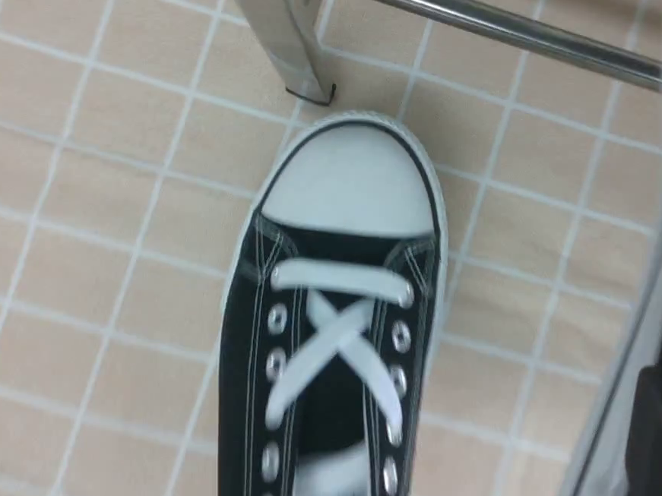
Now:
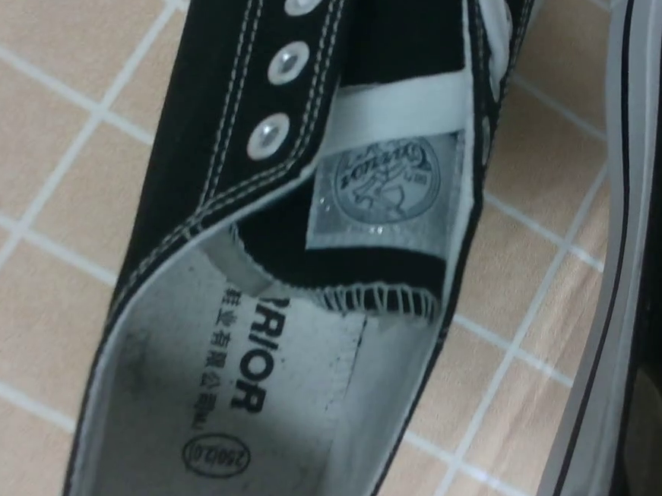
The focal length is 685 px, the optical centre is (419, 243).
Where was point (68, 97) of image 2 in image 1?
[166, 438]
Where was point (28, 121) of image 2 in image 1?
[147, 460]
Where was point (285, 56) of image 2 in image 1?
[268, 456]
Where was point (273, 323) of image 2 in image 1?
out of view
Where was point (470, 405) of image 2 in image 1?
out of view
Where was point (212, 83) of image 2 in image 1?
[236, 466]
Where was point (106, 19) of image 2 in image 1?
[176, 382]
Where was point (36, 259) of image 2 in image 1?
out of view
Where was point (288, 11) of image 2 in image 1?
[267, 425]
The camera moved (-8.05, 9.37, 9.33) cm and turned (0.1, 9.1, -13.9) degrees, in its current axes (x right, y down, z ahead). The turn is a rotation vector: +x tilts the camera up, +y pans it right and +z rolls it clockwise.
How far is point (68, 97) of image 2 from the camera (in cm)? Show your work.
Same point in image 1: (166, 438)
Lens distortion: small
Corrected for the turn = (166, 438) rotated by (-0.1, -9.1, 13.9) degrees = (-10, 369)
Parallax in y = 369 - 97 = 272 px
Pixels from centre = 369 - 243 = 126 px
Depth = (focal length * move down - pixels from centre * move ahead) / parallax = (685 * 9.37 - 126 * 9.33) / 272 = (6418.45 - 1175.58) / 272 = 5242.87 / 272 = 19.3 cm
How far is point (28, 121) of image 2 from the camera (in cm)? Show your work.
Same point in image 1: (147, 460)
Lens distortion: small
Corrected for the turn = (147, 460) rotated by (-0.1, -9.1, 13.9) degrees = (-38, 388)
Parallax in y = 388 - 121 = 267 px
Pixels from centre = 388 - 243 = 145 px
Depth = (focal length * move down - pixels from centre * move ahead) / parallax = (685 * 9.37 - 145 * 9.33) / 267 = (6418.45 - 1352.85) / 267 = 5065.6 / 267 = 19.0 cm
